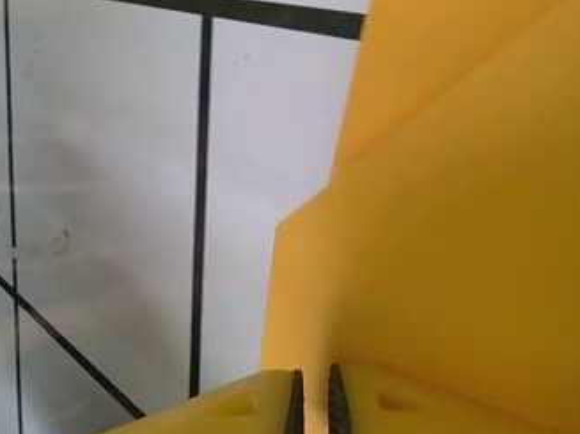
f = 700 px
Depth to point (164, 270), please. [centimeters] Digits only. 15.6
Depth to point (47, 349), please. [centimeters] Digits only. 21.7
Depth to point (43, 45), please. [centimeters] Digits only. 18.3
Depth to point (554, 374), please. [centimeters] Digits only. 7.1
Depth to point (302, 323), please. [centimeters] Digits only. 9.7
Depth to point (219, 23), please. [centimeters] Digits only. 12.5
